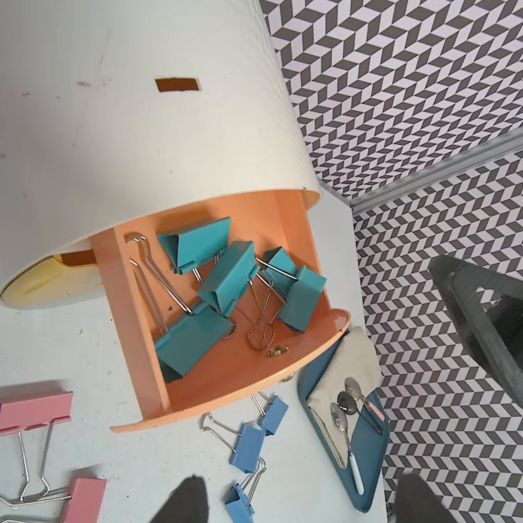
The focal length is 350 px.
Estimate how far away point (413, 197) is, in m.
0.901
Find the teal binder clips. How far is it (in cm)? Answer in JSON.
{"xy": [226, 274], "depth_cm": 25.0}
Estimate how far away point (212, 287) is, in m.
0.243
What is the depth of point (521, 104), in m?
0.705
